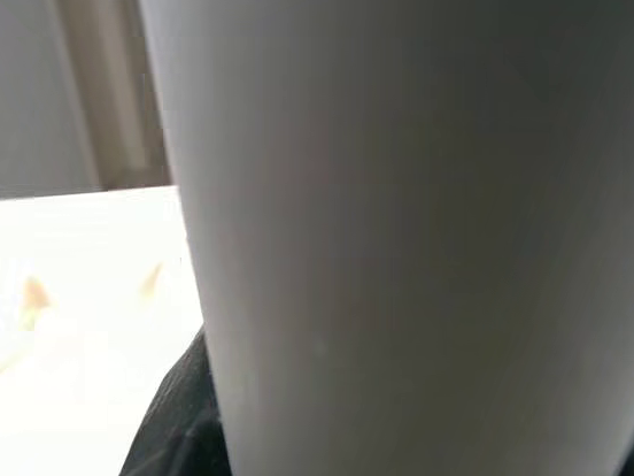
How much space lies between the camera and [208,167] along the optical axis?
5.4cm

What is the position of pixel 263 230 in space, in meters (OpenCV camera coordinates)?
(-0.006, -0.001, 0.052)

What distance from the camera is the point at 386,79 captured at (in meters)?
0.04

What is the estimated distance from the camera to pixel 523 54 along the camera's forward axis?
3.9 centimetres

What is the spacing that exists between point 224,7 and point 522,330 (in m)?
0.04

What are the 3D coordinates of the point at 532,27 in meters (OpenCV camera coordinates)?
(0.018, -0.018, 0.038)

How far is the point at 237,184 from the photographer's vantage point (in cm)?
5.2

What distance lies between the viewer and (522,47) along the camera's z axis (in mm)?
39

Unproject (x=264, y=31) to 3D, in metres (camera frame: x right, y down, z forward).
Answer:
(-0.005, -0.019, 0.043)

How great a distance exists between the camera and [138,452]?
60 millimetres

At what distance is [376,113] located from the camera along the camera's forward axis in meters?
0.04

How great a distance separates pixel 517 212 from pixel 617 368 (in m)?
0.03

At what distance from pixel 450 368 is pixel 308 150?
1.15 inches

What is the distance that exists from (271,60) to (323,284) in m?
0.02

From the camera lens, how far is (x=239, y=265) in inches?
2.21

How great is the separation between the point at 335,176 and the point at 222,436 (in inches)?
1.57

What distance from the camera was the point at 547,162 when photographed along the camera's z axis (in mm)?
43

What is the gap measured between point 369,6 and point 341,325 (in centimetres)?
3.3
